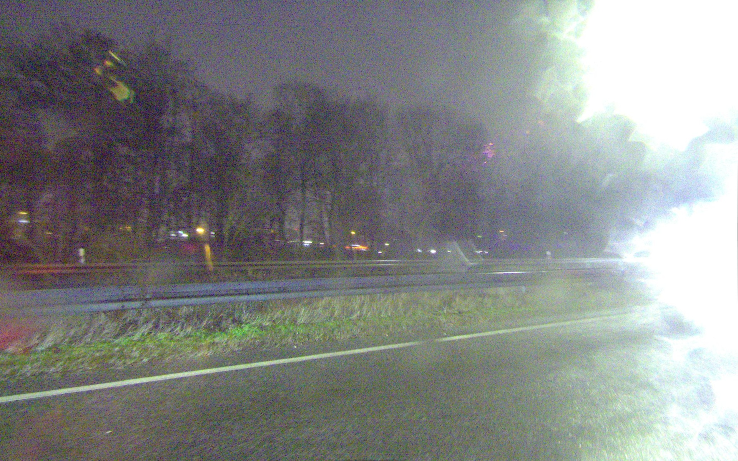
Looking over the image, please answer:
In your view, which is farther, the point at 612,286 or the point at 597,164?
the point at 597,164

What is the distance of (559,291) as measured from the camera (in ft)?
30.9

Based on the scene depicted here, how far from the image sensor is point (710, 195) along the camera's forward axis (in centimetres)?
1351

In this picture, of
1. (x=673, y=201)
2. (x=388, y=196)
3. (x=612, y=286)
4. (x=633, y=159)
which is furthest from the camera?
(x=633, y=159)

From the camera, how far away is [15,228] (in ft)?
48.9

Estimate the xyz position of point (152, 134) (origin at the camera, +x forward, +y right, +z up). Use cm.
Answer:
(3580, -2079, 899)

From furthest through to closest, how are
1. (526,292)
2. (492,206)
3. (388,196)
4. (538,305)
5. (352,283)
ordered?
1. (492,206)
2. (388,196)
3. (526,292)
4. (538,305)
5. (352,283)

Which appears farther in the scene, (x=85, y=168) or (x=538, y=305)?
(x=85, y=168)

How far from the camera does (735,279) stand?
13.8m

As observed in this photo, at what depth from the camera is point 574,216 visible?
5111 cm

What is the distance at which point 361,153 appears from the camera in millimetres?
23326

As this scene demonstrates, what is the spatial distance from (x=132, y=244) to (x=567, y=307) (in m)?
17.1

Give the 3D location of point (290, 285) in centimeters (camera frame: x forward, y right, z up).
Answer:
(611, -131, -81)

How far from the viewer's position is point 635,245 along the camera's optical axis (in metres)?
36.9

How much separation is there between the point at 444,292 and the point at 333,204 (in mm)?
18243

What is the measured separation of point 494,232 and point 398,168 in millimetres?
44231

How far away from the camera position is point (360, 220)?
112 ft

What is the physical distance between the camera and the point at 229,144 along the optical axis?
2190 cm

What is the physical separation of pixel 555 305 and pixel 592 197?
6126cm

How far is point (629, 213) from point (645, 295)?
28841mm

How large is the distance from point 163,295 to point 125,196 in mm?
28481

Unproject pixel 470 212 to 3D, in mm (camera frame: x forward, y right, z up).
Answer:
(45139, 11774, 2433)

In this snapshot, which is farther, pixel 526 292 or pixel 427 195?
pixel 427 195
